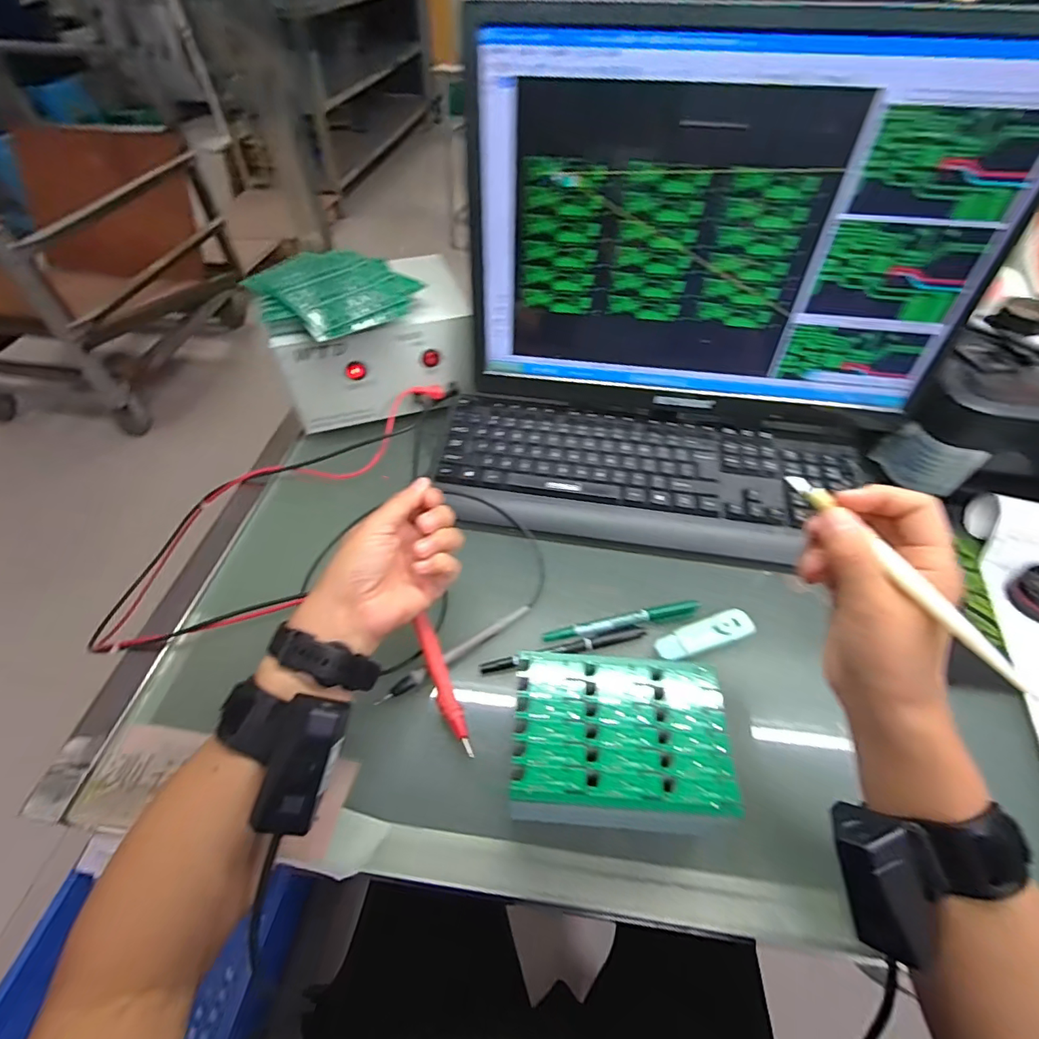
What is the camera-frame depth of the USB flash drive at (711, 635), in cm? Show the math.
Edges: (656, 654), (752, 619)
True span across the line of sight: about 8.4 cm
Span in pixels = sqrt((752 - 656)^2 + (654 - 619)^2) = 102 px
Focal length: about 490 px
Depth = focal length * true span / span in pixels = 490 * 8.4 / 102 = 40.4 cm
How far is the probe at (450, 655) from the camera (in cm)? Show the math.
Edges: (380, 700), (532, 606)
True span across the line of sight: about 14.4 cm
Span in pixels = sqrt((532 - 380)^2 + (700 - 606)^2) = 179 px
Depth = focal length * true span / span in pixels = 490 * 14.4 / 179 = 39.4 cm
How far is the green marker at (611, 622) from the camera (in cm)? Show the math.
Edges: (542, 639), (698, 606)
True span across the line of sight: about 13.6 cm
Span in pixels = sqrt((698 - 542)^2 + (639 - 606)^2) = 159 px
Depth = focal length * true span / span in pixels = 490 * 13.6 / 159 = 41.9 cm
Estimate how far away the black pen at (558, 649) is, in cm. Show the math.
Edges: (479, 670), (645, 630)
True span across the line of sight: about 14.1 cm
Span in pixels = sqrt((645 - 479)^2 + (670 - 630)^2) = 171 px
Depth = focal length * true span / span in pixels = 490 * 14.1 / 171 = 40.4 cm
